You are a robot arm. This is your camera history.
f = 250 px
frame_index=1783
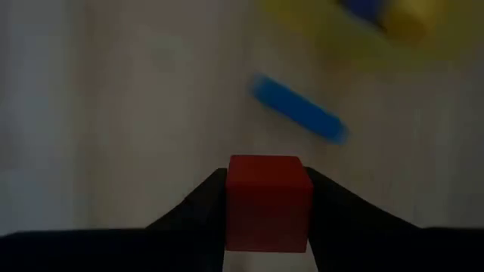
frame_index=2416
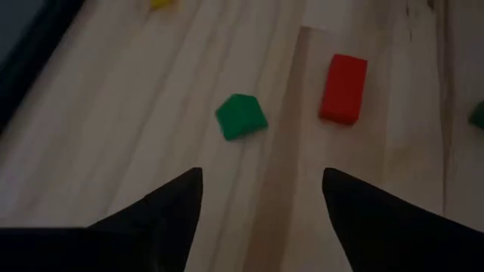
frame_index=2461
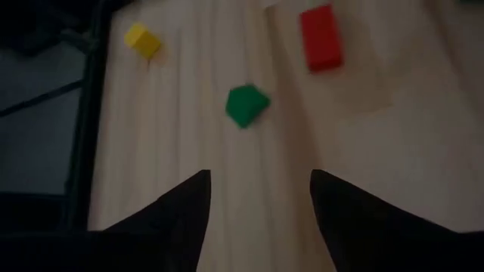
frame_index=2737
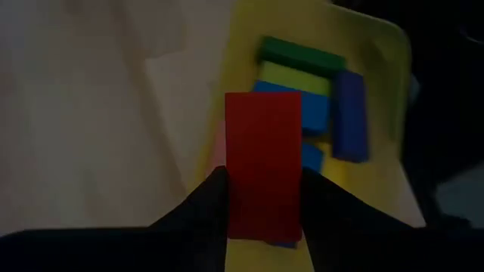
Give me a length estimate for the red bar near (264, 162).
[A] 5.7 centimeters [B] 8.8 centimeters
A
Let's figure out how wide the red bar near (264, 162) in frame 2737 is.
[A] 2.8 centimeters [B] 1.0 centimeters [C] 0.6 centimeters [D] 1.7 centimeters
A
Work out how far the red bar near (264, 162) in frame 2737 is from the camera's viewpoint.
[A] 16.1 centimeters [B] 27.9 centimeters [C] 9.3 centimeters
C
